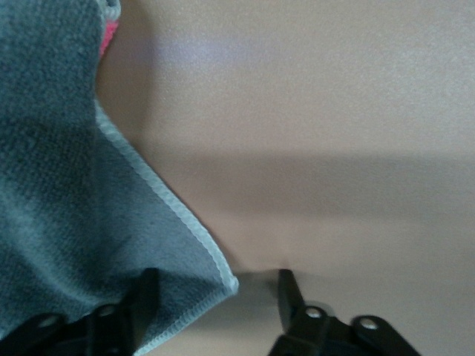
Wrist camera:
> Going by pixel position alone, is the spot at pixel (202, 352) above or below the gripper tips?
below
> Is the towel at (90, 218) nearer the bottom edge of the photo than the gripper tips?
no
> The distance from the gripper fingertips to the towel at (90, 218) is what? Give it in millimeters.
80
